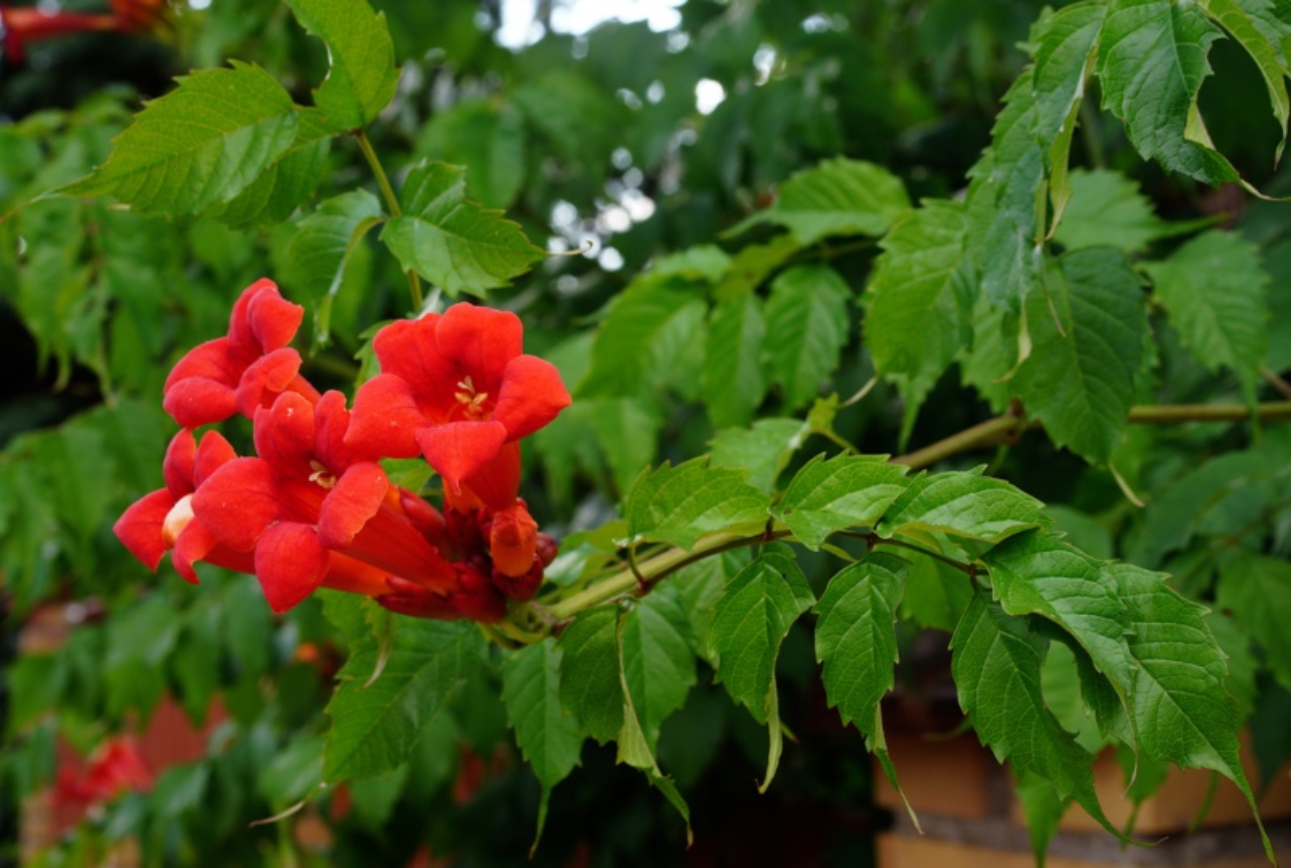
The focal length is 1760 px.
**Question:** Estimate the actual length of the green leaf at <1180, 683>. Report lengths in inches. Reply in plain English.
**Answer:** I'd put the green leaf at <1180, 683> at 3.9 inches.

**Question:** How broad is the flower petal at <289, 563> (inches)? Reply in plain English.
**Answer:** It's about 0.9 inches across.

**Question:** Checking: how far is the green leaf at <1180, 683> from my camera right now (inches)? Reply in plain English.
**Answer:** The camera is 20.9 inches from the green leaf at <1180, 683>.

